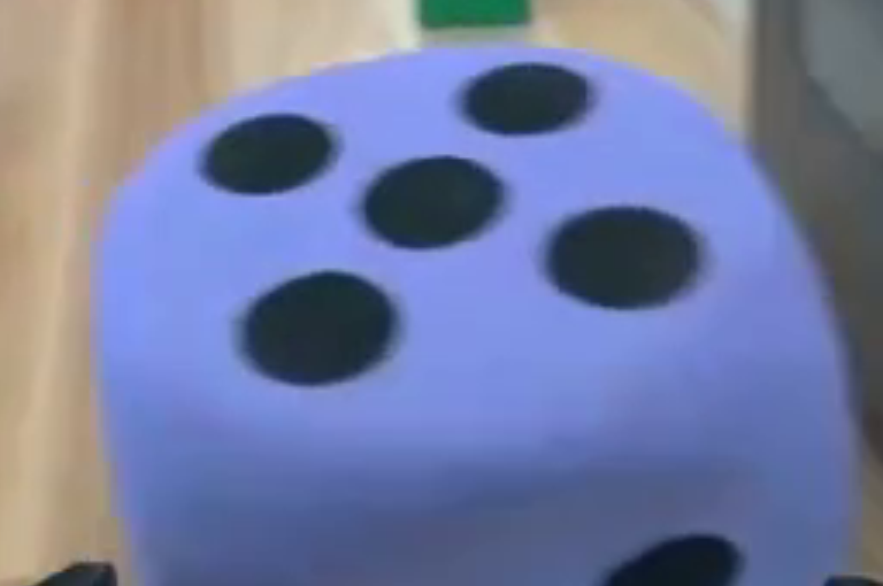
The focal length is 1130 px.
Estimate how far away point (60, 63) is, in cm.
32.4
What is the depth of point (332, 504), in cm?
10.6
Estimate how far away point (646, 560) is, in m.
0.116
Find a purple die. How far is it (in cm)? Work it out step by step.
Location: (470, 349)
Edges: (118, 500), (839, 361)
Apparent size = sqrt((839 - 118)^2 + (500 - 361)^2) = 734 px
Real size: about 7.4 cm
Distance from the camera = focal length * real size / apparent size = 1130 * 7.4 / 734 = 11.4 cm
